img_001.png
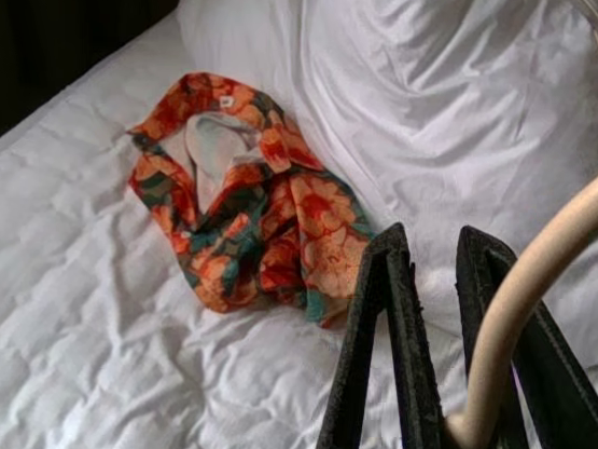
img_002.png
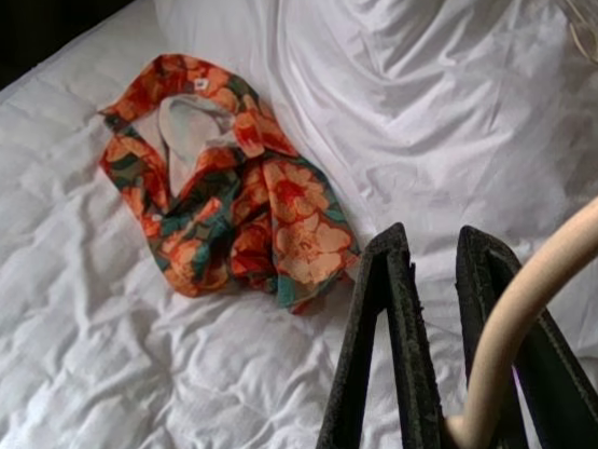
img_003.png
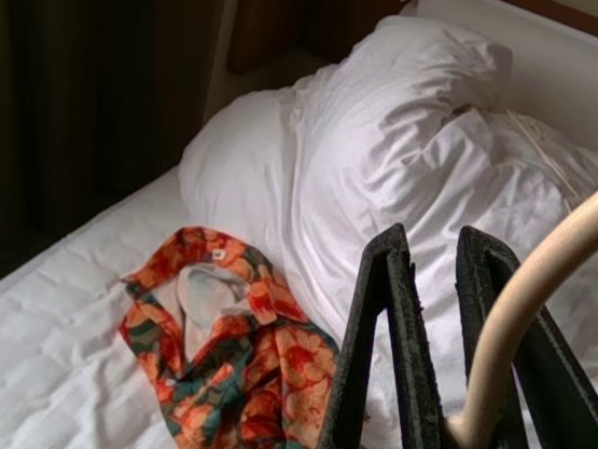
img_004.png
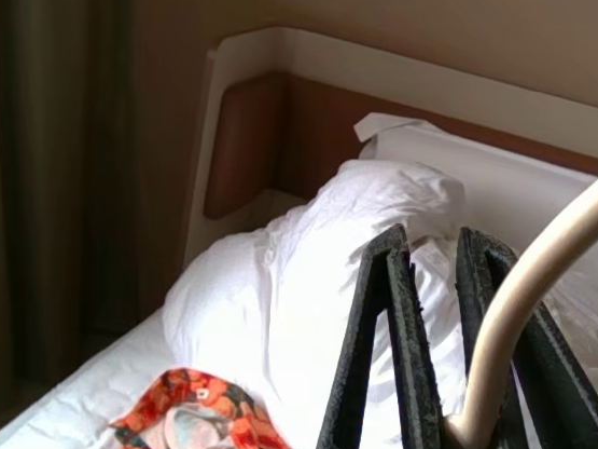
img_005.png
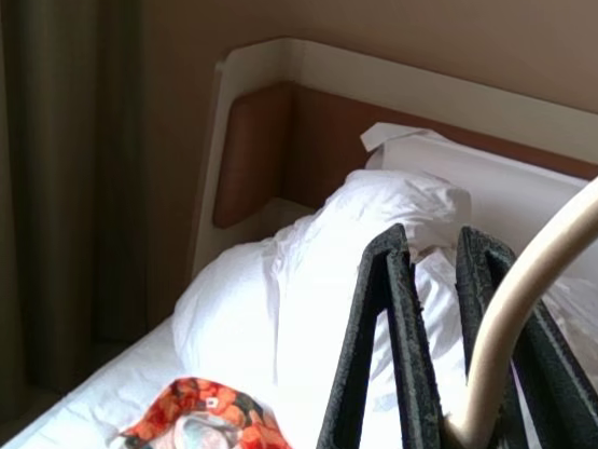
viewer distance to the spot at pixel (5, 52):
71.8 inches.
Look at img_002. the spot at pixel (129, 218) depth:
37.2 inches.
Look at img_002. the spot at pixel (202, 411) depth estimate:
30.6 inches.
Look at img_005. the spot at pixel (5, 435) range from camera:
74.9 inches.
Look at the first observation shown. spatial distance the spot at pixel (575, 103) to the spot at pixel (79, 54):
59.0 inches.
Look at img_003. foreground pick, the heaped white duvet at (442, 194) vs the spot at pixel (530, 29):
The heaped white duvet at (442, 194).
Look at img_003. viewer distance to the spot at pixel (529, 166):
36.1 inches.
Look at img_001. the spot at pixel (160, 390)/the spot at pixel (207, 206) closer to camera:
The spot at pixel (160, 390).
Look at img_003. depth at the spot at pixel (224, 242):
41.9 inches.
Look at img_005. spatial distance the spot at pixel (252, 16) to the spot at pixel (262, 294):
35.6 inches.
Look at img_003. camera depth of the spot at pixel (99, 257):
45.1 inches.
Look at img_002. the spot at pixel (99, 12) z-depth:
80.1 inches.
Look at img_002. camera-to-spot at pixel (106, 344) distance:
31.9 inches.
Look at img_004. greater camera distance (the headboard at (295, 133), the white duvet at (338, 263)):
The headboard.
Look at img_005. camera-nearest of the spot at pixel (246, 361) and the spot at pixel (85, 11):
The spot at pixel (246, 361).
